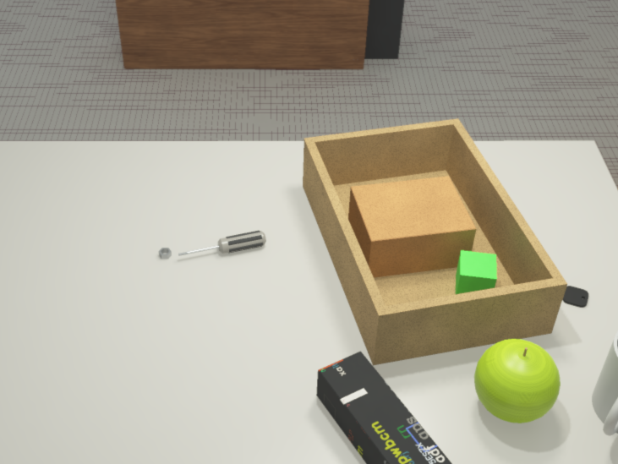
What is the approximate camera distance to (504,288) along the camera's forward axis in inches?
34.61

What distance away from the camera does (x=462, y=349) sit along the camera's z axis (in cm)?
91.6

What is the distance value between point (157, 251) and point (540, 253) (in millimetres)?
429

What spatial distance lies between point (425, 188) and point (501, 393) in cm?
29.3

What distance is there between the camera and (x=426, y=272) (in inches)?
39.24

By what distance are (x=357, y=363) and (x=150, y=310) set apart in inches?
9.58

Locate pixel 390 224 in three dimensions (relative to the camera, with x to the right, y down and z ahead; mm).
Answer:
(90, -8, 969)

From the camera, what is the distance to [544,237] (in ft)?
3.453

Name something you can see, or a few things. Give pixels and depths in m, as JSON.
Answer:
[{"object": "block", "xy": [475, 272], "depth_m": 0.943}, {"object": "screwdriver", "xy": [236, 242], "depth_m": 1.005}, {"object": "key", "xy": [576, 297], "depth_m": 0.974}]

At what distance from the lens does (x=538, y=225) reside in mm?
1068

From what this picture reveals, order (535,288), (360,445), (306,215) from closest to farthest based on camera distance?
1. (360,445)
2. (535,288)
3. (306,215)

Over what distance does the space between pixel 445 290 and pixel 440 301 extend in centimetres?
11.5

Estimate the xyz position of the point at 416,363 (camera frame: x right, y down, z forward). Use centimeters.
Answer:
(11.1, 13.5, 90.1)

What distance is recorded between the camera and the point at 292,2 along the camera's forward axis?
2.517 m

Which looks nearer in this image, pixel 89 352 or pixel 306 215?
pixel 89 352

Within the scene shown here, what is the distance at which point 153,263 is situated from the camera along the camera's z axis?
99.9 centimetres

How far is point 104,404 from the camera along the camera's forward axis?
0.850 meters

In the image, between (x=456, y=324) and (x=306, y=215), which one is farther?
(x=306, y=215)
